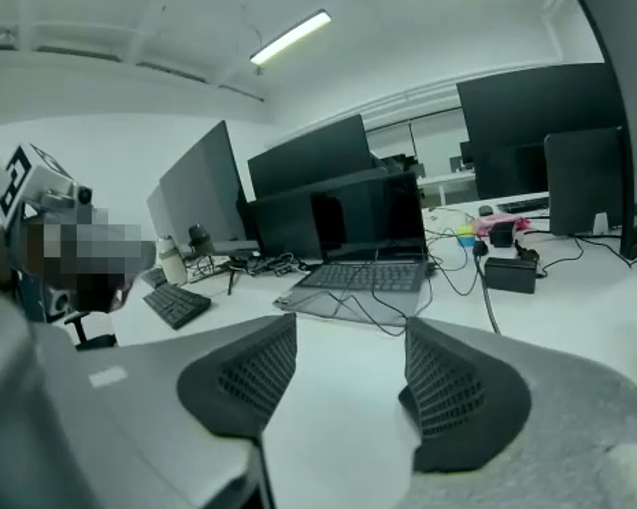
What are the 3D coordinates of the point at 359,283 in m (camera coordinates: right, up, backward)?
(0.089, -0.066, -0.453)

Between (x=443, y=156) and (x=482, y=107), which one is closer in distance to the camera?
(x=482, y=107)

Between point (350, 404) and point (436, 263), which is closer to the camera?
point (350, 404)

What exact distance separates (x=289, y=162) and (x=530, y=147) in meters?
0.848

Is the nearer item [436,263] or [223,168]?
[436,263]

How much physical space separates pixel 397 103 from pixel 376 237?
2860 mm

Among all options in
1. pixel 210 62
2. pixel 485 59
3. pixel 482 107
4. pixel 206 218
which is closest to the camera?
pixel 482 107

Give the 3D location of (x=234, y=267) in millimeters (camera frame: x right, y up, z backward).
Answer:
(-320, -55, -791)

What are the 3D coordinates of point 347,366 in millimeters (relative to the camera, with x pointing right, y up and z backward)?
(36, -156, -275)

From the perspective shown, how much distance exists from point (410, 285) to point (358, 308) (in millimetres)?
112

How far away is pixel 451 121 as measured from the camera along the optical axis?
7.547ft

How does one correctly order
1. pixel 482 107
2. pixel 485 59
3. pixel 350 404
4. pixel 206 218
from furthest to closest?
1. pixel 485 59
2. pixel 206 218
3. pixel 482 107
4. pixel 350 404

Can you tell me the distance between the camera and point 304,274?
0.622m

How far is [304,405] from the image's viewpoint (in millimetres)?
235

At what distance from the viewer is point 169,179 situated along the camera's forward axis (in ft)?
2.385

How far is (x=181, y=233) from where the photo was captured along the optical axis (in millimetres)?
840

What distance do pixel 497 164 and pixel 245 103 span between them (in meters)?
4.195

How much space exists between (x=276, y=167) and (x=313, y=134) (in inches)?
9.04

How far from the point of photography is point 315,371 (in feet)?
0.926

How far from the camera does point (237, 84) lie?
2915 millimetres

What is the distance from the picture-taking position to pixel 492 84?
326 mm

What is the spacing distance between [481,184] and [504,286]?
362mm

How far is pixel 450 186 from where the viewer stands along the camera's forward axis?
251.7 centimetres
